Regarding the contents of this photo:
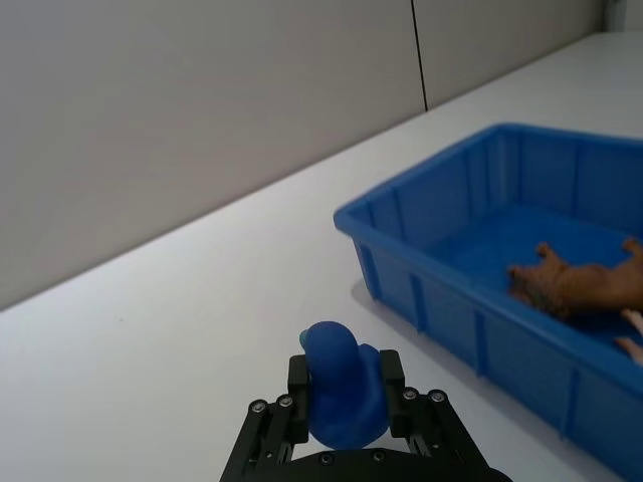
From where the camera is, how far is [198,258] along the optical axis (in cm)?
39.2

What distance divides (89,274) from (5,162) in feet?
0.430

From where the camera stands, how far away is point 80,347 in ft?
1.024

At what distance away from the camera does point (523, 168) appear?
0.315 m

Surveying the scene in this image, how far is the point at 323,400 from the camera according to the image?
0.161m

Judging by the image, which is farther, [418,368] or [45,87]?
[45,87]

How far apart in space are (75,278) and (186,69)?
0.255 m

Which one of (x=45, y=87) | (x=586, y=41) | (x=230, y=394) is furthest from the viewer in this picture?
(x=586, y=41)

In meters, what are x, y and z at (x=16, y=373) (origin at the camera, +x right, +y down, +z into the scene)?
(-0.238, 0.107, 0.304)

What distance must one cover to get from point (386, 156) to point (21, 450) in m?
0.436

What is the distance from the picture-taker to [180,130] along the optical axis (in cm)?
44.3

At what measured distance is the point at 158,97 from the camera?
42.2 centimetres

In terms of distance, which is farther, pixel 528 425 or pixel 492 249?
pixel 492 249

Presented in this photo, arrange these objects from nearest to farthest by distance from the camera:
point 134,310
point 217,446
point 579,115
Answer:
point 217,446, point 134,310, point 579,115

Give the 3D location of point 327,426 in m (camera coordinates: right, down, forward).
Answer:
(0.002, 0.078, 0.160)

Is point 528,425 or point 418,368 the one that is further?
point 418,368

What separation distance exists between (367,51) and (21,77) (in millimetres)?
392

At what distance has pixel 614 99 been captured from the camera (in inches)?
18.69

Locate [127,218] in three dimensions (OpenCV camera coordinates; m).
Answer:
(-0.221, -0.019, 0.443)

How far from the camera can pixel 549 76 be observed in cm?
60.4

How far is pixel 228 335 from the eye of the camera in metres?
0.286

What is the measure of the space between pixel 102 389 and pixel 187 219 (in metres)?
0.247

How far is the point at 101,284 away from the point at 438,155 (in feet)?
1.111
